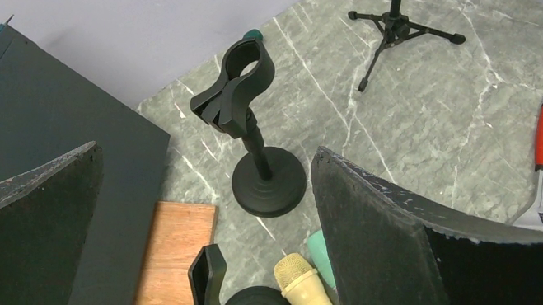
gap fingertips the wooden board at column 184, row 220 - 40 centimeters
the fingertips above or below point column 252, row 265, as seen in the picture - above
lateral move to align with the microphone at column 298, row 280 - right by 9 centimeters
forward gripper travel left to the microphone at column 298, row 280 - 2 centimeters
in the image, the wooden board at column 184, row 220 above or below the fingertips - below
